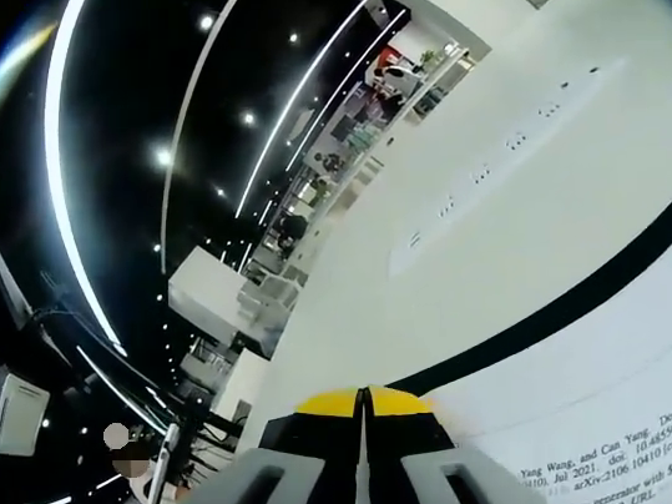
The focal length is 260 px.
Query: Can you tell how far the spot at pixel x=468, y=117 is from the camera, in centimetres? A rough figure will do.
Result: 28 cm
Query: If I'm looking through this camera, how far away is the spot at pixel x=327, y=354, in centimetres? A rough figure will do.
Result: 24 cm
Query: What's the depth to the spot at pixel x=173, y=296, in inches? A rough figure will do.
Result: 158 in
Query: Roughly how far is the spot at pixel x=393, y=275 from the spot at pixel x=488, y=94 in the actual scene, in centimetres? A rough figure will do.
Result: 28 cm
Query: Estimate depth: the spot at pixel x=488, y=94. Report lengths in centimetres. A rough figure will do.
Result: 26 cm
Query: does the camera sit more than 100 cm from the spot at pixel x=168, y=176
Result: Yes
